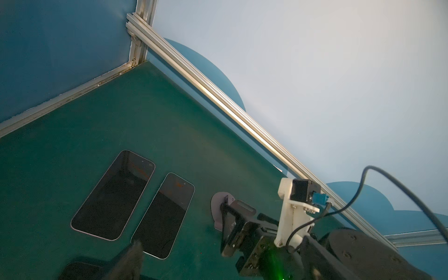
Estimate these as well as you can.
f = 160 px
Input: The phone seen at 101,217 right of the gripper? Answer yes or no.
Output: No.
Input: How far does the hand have to reach forward to get level with the phone seen at 101,217 in centimeters? Answer in a sentence.
Output: The remaining forward travel before the fingers are even with the phone seen at 101,217 is 12.5 cm.
